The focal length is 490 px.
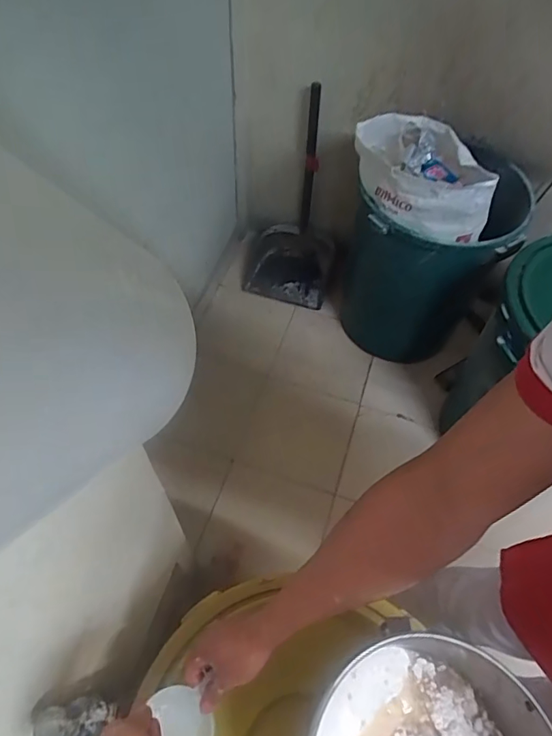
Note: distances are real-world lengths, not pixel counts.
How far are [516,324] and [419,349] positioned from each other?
0.536 m

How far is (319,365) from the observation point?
4.965 ft

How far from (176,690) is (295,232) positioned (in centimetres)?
148.9

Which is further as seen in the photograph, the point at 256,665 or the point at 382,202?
the point at 382,202

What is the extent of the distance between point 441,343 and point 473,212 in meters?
0.545

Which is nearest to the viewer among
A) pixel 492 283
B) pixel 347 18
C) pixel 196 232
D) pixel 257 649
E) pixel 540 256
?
pixel 257 649

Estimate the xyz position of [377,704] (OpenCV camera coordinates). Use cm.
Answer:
(11.1, 36.8, 53.7)

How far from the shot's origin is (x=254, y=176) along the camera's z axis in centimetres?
152.7

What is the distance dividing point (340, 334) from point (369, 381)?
0.580 ft

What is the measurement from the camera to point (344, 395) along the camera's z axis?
148.4 centimetres

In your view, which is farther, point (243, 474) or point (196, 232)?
point (196, 232)

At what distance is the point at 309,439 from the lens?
1413 millimetres

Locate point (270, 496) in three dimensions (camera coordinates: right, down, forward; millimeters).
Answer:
(-14, 347, 1330)

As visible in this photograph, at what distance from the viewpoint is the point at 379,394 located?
4.885 ft

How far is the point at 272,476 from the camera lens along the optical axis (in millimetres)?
1355

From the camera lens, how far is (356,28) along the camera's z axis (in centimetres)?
118.8

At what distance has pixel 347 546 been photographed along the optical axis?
43.4 centimetres

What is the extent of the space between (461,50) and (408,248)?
0.462m

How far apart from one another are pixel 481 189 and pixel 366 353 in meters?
0.629

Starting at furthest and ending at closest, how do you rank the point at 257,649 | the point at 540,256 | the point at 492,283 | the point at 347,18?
the point at 492,283 → the point at 347,18 → the point at 540,256 → the point at 257,649

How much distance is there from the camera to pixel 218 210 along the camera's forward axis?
1.522 metres

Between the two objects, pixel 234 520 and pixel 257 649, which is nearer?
pixel 257 649

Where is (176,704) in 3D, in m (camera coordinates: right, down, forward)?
(-0.113, 0.385, 0.564)
